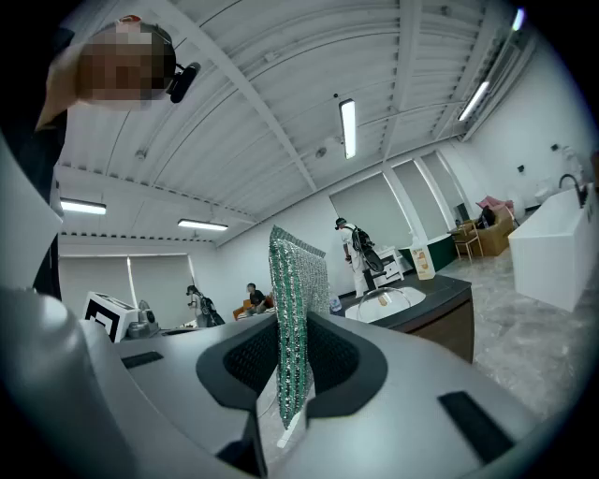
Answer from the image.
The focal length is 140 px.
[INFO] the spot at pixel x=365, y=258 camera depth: 227.0 cm
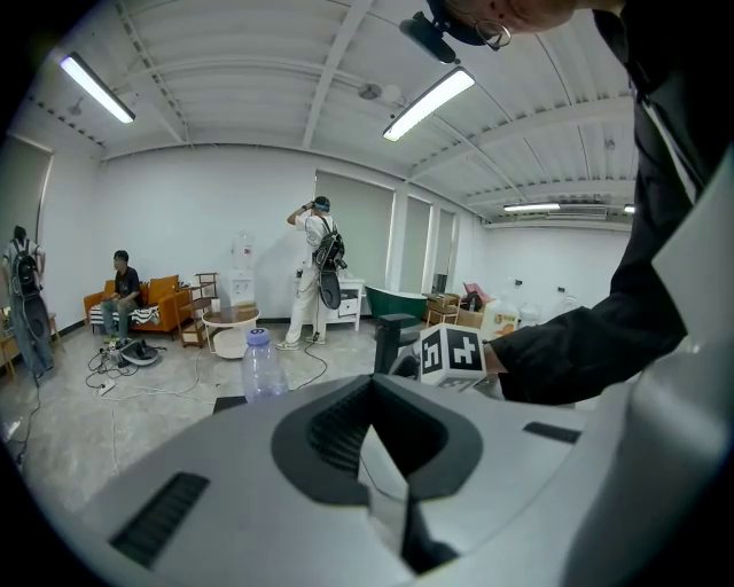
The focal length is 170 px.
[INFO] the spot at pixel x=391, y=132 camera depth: 153.3 cm
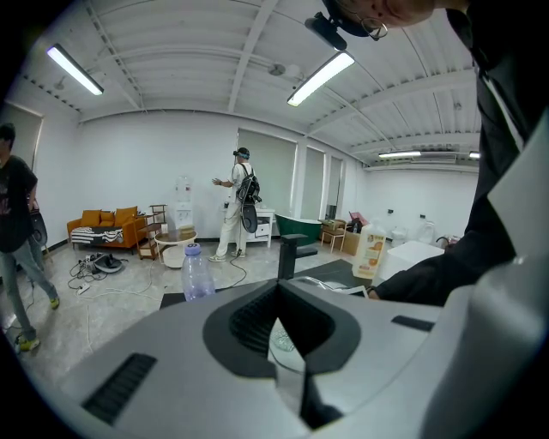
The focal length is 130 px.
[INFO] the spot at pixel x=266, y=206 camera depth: 292.9 cm
